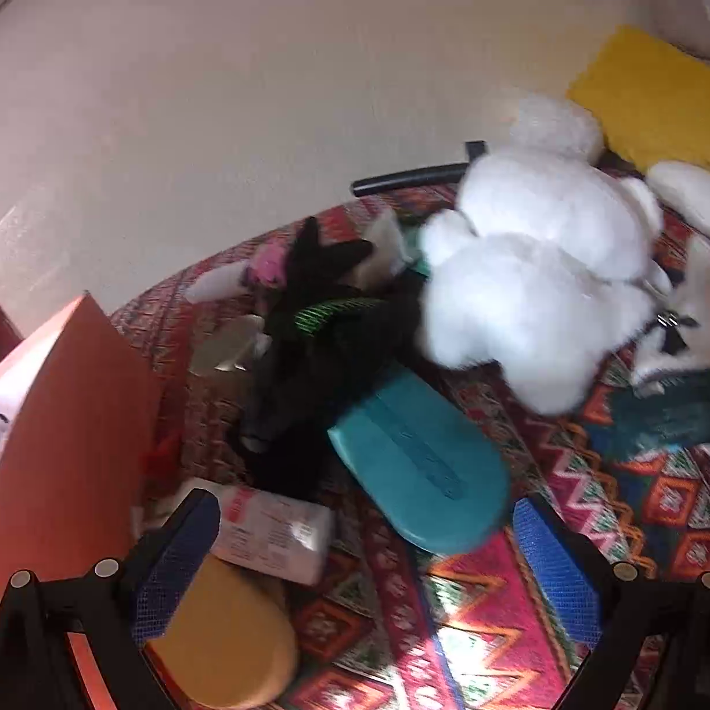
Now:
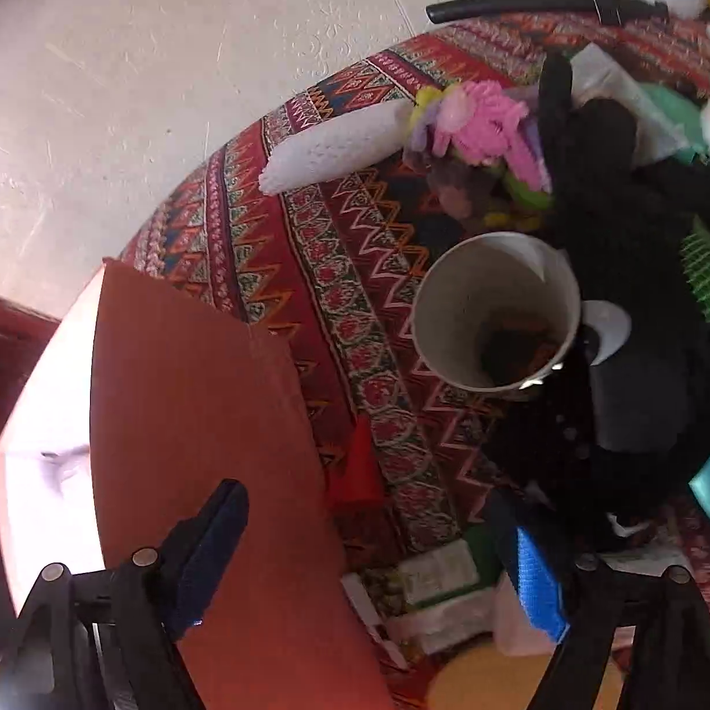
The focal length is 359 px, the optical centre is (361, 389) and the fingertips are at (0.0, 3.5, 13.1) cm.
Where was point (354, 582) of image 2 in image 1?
[141, 509]
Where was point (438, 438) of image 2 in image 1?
[211, 437]
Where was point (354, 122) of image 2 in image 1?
[239, 264]
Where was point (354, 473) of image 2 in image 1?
[164, 452]
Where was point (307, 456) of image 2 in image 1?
[146, 441]
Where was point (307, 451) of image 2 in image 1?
[147, 438]
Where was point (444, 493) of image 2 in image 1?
[205, 469]
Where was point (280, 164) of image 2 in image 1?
[198, 283]
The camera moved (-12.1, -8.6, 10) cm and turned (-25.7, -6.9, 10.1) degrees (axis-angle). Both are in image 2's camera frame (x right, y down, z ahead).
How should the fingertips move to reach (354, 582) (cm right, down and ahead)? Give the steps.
Match in image 1: (141, 509)
Lens distortion: too large to triangulate
Depth by eye ≈ 15.4 cm
Right of the camera ≈ -0.4 cm
Down from the camera ≈ 9.2 cm
From the fingertips = (right, down, depth) − fingertips = (-0.4, 9.2, 15.4) − (0.0, 3.5, 13.1) = (-0.4, 5.7, 2.3) cm
Between the fingers? no
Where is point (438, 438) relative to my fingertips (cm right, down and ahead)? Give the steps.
Match in image 1: (211, 437)
Lens distortion: too large to triangulate
Depth by eye ≈ 16.4 cm
Right of the camera = (x − centre x) × depth ÷ focal length = (438 − 361) × 16.4 ÷ 359 = 3.5 cm
Down from the camera = (y − centre y) × depth ÷ focal length = (438 − 389) × 16.4 ÷ 359 = 2.2 cm
From the fingertips = (right, down, depth) − fingertips = (3.5, 2.2, 16.4) − (0.0, 3.5, 13.1) = (3.5, -1.3, 3.3) cm
Between the fingers? no
